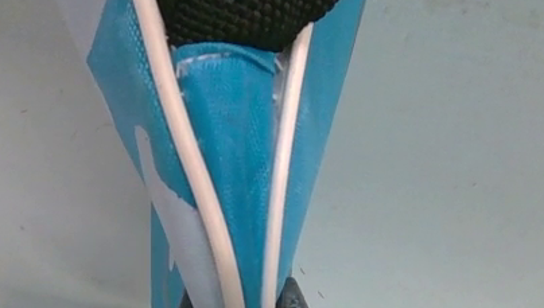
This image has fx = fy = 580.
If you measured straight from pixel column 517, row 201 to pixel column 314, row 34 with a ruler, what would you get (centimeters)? ~20.4 cm
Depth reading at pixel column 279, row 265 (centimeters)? ~9.1 cm
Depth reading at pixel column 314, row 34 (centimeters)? ~8.7 cm
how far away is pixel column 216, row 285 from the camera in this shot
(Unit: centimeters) ~8.4 cm
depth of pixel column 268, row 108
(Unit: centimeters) ~8.5 cm
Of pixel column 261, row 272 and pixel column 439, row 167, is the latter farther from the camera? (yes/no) yes
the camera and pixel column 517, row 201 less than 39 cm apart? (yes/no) yes
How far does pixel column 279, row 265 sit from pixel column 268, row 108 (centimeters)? ~2.5 cm
